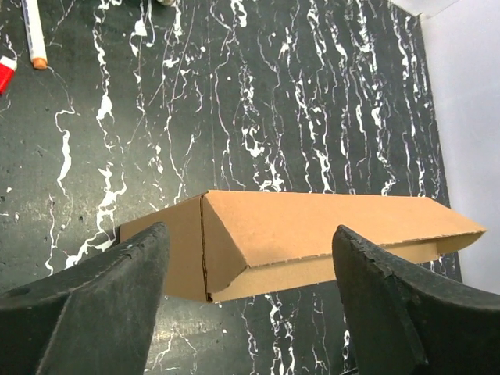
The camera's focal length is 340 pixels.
The red-capped marker at pixel (x=1, y=74) would linger in the frame longest under a pan in which direction, left or right?
A: left
B: right
-> A: left
To bring the red-capped marker at pixel (x=1, y=74) and the gripper together by moving only the red-capped marker at pixel (x=1, y=74), which way should it go in the camera view: right or left?
A: left
B: right
-> B: right
Nudging the white pen at pixel (x=36, y=48) sideways with fingers on its left side in the camera's view: away from the gripper or toward the gripper?
A: toward the gripper
B: away from the gripper
-> A: toward the gripper
